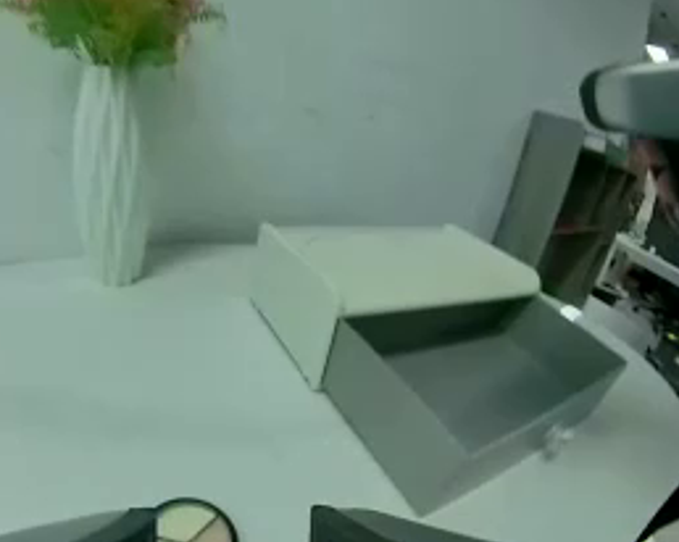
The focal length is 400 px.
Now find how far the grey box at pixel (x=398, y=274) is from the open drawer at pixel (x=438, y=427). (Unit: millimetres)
about 161 millimetres
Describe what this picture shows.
A gripper is near a round, divided compact on a white table, with an open, empty grey drawer unit and a white vase of flowers against a pale wall.
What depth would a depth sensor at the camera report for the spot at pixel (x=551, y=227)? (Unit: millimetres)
about 975 millimetres
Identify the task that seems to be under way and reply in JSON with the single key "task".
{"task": "putting a round compact into a drawer"}
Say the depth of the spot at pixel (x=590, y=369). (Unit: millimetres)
about 350 millimetres
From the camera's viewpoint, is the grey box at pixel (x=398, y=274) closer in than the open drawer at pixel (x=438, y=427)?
no
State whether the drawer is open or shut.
Open
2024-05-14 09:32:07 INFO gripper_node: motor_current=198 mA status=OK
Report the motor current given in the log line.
The motor current is 198 mA.
